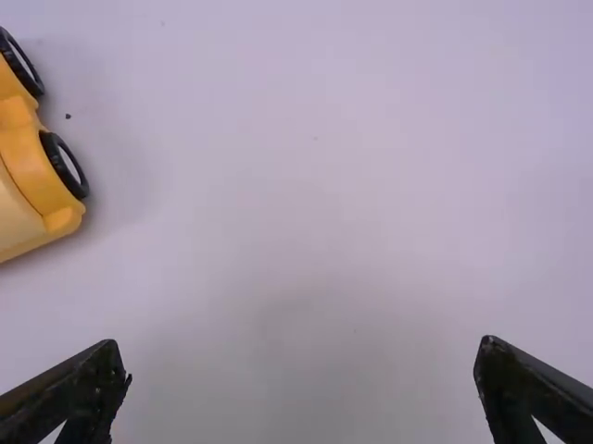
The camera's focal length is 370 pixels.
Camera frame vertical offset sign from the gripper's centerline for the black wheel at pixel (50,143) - up
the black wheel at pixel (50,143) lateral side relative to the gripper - left
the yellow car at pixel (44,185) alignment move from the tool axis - left 3.3 inches and up 1.3 inches
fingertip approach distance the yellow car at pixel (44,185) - 1.7 inches
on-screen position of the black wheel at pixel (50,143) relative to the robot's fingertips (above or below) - above
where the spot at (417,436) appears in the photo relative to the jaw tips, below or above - below
